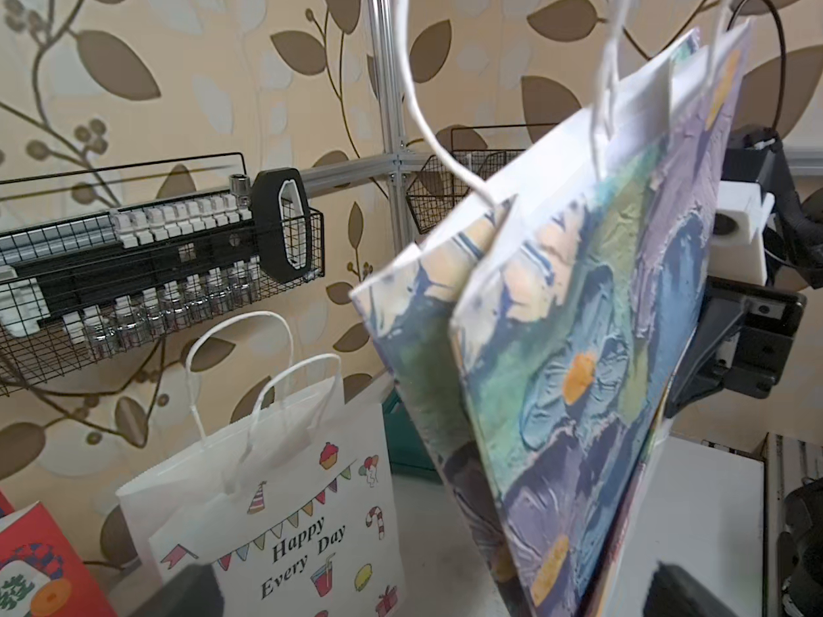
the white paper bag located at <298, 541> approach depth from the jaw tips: 210 millimetres
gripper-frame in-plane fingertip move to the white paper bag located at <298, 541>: 120 millimetres left, then 238 millimetres down
